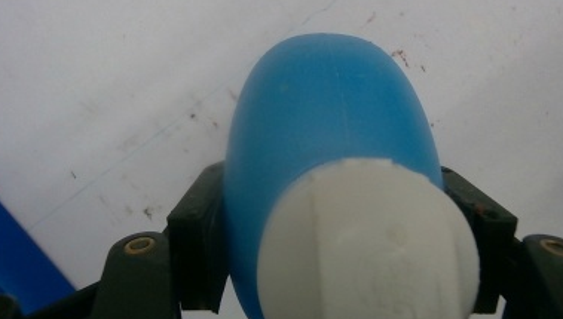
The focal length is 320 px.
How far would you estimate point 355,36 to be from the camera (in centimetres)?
22.7

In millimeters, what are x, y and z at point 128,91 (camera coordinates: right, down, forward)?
(-107, -48, 230)

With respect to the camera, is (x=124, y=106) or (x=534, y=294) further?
(x=124, y=106)

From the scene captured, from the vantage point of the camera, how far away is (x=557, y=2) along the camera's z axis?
22.8 centimetres

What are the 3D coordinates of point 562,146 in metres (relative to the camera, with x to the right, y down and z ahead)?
(0.212, -0.010, 0.233)

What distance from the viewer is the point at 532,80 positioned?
0.756ft

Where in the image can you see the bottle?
(329,155)

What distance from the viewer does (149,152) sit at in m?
0.232

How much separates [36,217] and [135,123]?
0.098m

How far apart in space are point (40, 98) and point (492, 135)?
0.325 meters

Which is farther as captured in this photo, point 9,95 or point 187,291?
point 9,95

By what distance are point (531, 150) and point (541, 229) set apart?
0.200 feet

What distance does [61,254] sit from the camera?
0.236 metres

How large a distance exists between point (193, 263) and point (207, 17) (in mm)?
199

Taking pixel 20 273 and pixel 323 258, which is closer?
pixel 323 258

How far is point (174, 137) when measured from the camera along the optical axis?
231 millimetres

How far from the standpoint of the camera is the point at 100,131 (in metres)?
0.231

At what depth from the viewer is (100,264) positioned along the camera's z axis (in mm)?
236
